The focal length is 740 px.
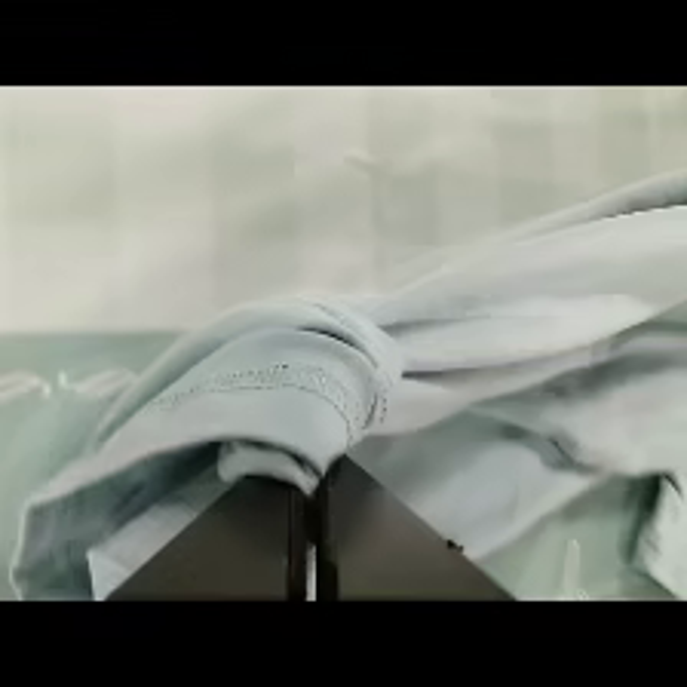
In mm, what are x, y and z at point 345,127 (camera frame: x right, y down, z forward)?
(12, -104, 335)

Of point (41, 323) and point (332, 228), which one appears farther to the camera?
point (332, 228)

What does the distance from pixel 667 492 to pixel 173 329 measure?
0.282 m

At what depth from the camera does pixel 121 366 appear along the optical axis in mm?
277

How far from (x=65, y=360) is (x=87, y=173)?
0.236 ft

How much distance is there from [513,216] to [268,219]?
0.455 feet

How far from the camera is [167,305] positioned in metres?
0.288

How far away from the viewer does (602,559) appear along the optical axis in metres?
0.383

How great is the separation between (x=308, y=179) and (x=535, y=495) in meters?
0.186

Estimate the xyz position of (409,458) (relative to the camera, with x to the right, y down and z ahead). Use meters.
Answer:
(0.040, 0.046, 0.329)

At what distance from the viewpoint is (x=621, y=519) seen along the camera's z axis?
39.2 centimetres

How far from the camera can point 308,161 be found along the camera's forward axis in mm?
325

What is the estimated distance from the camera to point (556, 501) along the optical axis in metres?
0.367

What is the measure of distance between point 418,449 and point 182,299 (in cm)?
12.4

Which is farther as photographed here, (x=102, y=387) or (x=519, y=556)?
(x=519, y=556)

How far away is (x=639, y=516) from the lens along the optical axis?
1.308ft

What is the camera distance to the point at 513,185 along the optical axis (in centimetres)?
38.1

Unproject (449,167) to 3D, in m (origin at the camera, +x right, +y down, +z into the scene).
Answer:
(0.064, -0.093, 0.362)

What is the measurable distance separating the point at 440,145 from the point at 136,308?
17.3 centimetres

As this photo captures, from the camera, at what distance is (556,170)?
39.6cm
